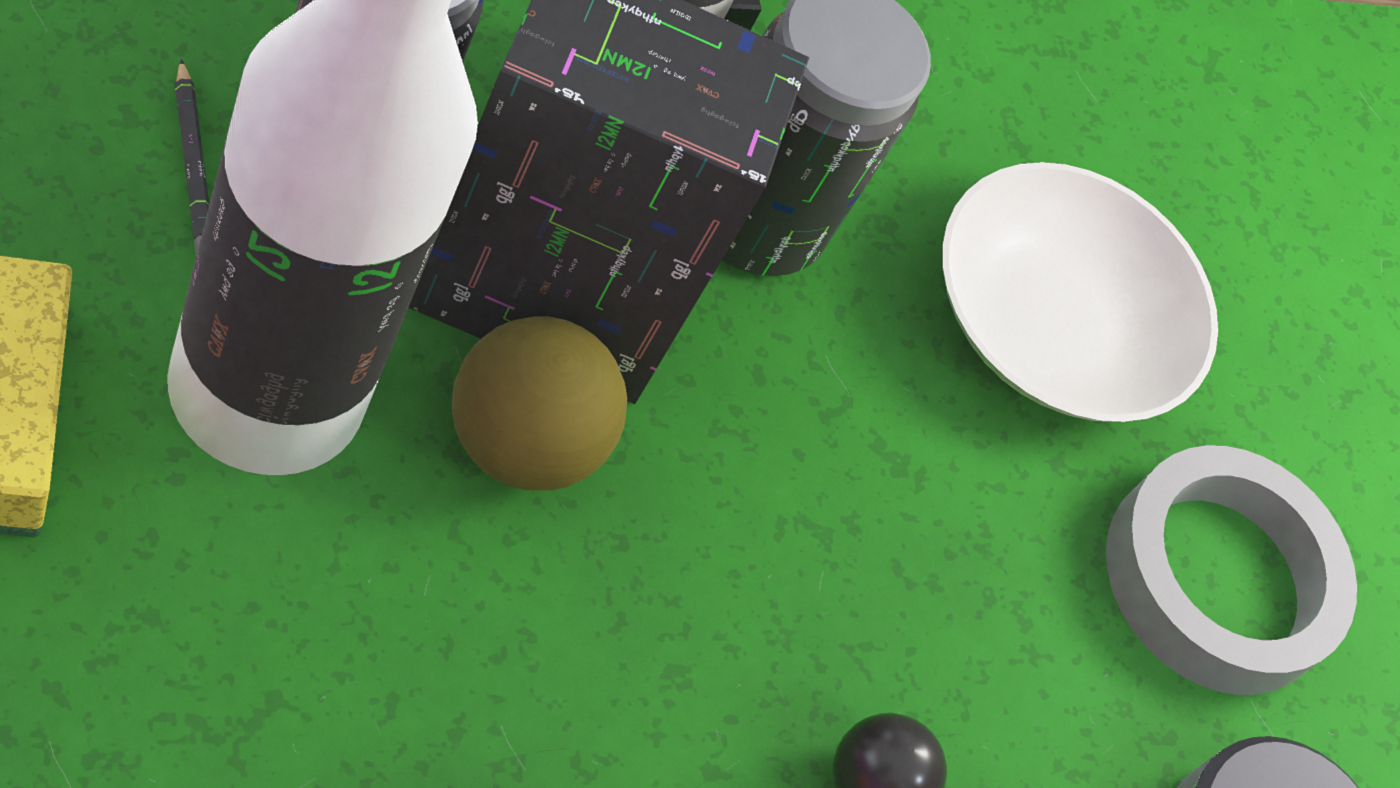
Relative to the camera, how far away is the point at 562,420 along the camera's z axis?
2.844ft

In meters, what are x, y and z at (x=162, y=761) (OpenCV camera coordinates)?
(-0.187, 0.128, 0.818)

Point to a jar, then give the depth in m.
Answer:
(832, 125), 0.911 m

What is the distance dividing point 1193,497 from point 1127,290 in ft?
0.334

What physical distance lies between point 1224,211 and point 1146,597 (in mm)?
234

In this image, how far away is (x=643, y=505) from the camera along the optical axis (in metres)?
0.930

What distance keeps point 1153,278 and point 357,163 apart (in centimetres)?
45.2

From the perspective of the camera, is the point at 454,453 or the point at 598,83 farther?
the point at 454,453

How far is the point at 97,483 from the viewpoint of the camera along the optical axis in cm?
86.1

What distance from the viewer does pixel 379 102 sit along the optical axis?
71.1 cm

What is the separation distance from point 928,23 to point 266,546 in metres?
0.426

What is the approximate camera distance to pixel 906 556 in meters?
0.957

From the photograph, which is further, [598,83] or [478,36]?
[478,36]

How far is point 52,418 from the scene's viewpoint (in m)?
0.830

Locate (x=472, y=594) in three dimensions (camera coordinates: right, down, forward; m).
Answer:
(-0.086, 0.076, 0.887)

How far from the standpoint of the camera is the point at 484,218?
0.879 meters

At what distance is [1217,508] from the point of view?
1.020m
